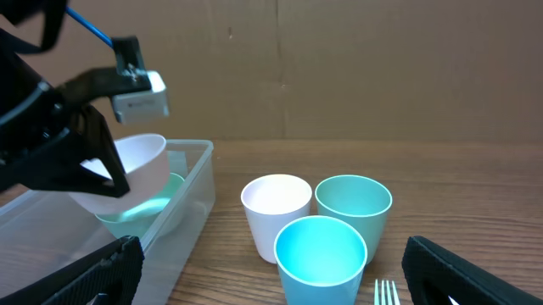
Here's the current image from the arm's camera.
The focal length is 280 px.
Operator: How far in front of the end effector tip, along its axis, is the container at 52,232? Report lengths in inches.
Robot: 7.3 inches
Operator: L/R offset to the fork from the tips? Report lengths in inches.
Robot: right: 5.0 inches
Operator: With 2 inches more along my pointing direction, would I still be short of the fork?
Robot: yes
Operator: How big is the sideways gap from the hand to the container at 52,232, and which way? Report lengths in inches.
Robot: left: 10.4 inches
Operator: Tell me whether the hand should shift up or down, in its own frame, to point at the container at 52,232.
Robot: down
